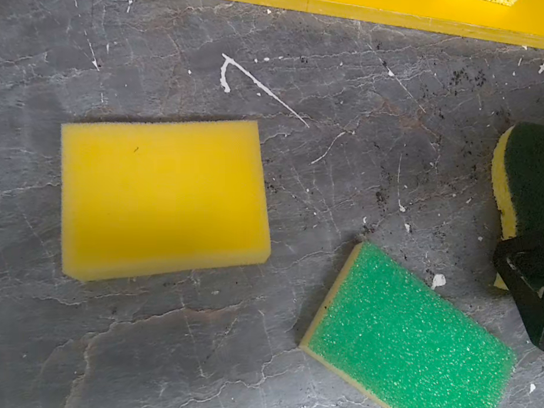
Query: For a 5.2 cm opening, is the yellow sponge seen at x=163, y=200 narrow enough? Return JSON.
Result: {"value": false}
Query: Depth estimate for the yellow sponge seen at x=163, y=200, please. [centimeters] Return JSON.
Result: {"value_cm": 19.9}
Query: please estimate depth for the bright green sponge seen at x=408, y=349
[centimeters] Return JSON.
Result: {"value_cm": 22.4}
